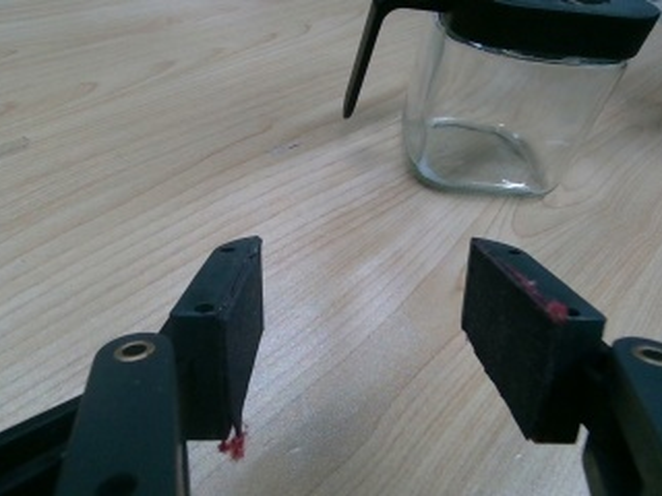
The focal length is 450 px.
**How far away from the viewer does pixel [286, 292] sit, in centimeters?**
Roughly 15.9 cm from the viewpoint.

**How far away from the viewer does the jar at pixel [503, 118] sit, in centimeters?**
Roughly 18.3 cm from the viewpoint.

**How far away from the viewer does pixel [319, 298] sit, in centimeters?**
Roughly 15.8 cm from the viewpoint.

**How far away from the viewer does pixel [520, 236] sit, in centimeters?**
Roughly 19.3 cm from the viewpoint.

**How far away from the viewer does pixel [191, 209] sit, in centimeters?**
Roughly 18.3 cm from the viewpoint.

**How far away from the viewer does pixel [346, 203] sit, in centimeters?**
Roughly 19.7 cm from the viewpoint.

